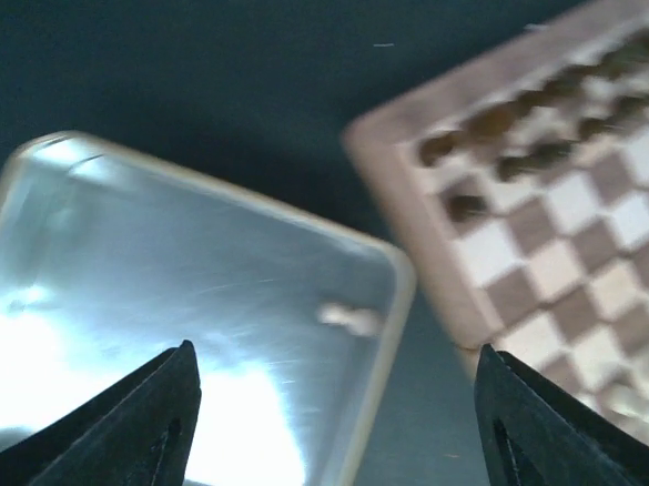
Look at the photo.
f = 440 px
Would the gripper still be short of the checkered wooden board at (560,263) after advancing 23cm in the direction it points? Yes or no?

no

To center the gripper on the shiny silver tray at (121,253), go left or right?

left

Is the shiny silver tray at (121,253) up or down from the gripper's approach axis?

down

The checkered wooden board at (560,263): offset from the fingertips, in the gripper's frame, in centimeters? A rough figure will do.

13 right, 6 down, 15 forward

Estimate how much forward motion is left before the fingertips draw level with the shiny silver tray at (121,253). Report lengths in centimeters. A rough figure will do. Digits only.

13

